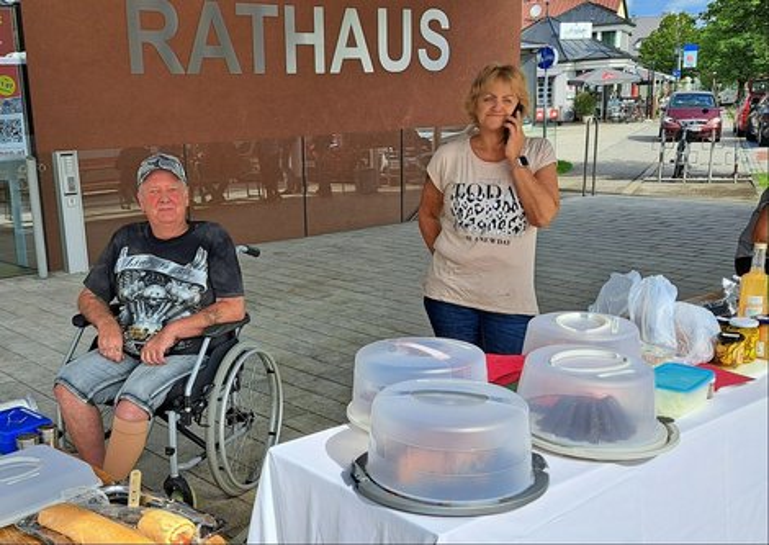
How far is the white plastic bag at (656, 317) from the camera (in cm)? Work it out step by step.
Endpoints: (654, 274), (654, 345)
Real span ≈ 20.2 cm
Span in pixels = 345 - 274 = 71 px
Focal length ≈ 810 px
Depth = focal length * real span / span in pixels = 810 * 20.2 / 71 = 230.5 cm
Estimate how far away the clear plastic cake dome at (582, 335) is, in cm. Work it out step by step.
Endpoints: (525, 334), (640, 336)
Real span ≈ 29.9 cm
Span in pixels = sqrt((640 - 525)^2 + (336 - 334)^2) = 115 px
Depth = focal length * real span / span in pixels = 810 * 29.9 / 115 = 210.6 cm
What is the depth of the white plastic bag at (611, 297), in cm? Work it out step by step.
Endpoints: (632, 270), (616, 315)
Real span ≈ 14.7 cm
Span in pixels = sqrt((632 - 616)^2 + (315 - 270)^2) = 48 px
Depth = focal length * real span / span in pixels = 810 * 14.7 / 48 = 248.1 cm
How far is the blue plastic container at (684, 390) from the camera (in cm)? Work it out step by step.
Endpoints: (654, 389), (713, 389)
Real span ≈ 13.7 cm
Span in pixels = 713 - 654 = 59 px
Depth = focal length * real span / span in pixels = 810 * 13.7 / 59 = 188.1 cm
